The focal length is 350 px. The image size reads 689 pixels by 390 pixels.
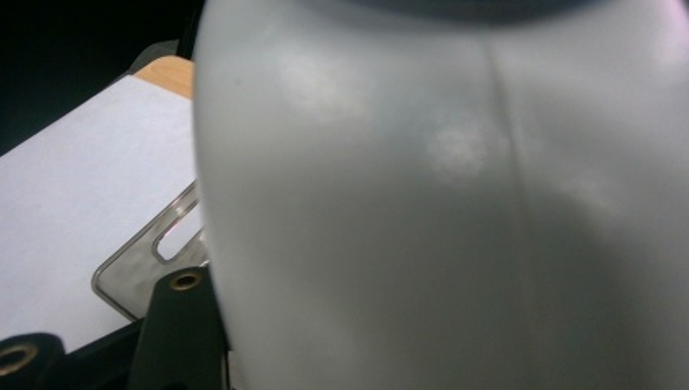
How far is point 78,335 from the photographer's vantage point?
25.0cm

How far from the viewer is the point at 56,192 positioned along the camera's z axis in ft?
1.071

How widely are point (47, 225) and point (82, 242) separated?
0.042m

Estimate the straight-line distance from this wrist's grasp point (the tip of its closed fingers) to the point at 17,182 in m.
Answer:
0.388

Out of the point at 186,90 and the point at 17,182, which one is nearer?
the point at 17,182

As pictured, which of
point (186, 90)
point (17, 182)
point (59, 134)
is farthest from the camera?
point (186, 90)

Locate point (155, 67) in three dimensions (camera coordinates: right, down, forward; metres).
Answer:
(-0.252, -0.170, 0.469)

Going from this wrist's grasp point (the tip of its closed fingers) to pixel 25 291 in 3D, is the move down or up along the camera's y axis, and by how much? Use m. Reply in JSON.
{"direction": "down", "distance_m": 0.068}

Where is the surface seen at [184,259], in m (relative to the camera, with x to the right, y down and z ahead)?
(-0.114, 0.047, 0.253)

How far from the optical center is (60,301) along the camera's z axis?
0.870 feet

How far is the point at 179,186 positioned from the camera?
333mm

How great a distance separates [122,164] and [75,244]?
0.294 feet

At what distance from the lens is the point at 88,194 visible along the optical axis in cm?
32.6

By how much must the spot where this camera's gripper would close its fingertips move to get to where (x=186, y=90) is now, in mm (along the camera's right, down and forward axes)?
(-201, -134, 317)

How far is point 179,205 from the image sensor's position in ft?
0.758

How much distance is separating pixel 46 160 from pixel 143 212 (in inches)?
5.29

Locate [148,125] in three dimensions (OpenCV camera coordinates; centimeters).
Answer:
(-21.1, -7.4, 38.1)

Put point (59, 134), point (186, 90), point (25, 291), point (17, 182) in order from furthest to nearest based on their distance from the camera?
point (186, 90), point (59, 134), point (17, 182), point (25, 291)

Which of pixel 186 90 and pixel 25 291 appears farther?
pixel 186 90

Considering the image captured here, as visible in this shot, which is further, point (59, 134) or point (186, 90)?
point (186, 90)

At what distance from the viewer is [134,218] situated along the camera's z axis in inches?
12.22

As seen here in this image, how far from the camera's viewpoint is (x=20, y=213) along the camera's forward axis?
1.025 feet

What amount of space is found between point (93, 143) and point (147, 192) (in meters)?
0.100

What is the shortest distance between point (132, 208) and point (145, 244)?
118 millimetres

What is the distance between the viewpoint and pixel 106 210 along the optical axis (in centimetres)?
31.5

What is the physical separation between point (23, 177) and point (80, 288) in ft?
0.495
